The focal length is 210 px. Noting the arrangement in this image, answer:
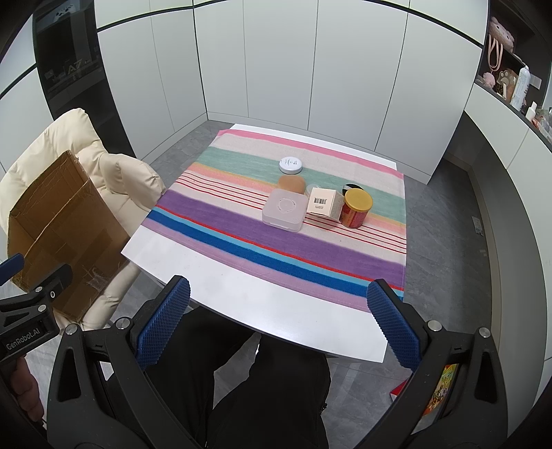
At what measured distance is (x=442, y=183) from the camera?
1.22 m

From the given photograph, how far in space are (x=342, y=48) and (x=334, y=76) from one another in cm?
18.9

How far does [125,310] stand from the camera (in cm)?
74.0

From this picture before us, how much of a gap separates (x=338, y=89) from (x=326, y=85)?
0.07 meters

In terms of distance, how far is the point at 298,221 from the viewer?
0.40 meters

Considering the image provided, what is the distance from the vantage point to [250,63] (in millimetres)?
1129

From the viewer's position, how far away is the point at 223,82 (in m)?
1.32

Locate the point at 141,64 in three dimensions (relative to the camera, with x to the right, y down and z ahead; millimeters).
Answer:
(-824, -935, 839)

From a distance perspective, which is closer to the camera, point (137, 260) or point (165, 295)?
point (165, 295)

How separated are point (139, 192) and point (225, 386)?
0.72 metres

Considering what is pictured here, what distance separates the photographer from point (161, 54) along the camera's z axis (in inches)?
36.09

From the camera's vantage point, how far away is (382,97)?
0.96m

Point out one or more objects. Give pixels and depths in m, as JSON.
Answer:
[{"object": "table", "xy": [262, 304], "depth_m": 0.328}]

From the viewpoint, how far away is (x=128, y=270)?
41.7 centimetres

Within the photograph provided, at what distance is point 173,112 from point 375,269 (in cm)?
158.3

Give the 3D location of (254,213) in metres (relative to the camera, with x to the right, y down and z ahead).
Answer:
(-0.047, -0.009, 0.440)

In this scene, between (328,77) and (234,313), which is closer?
(234,313)

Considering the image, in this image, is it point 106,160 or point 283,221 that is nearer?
point 283,221
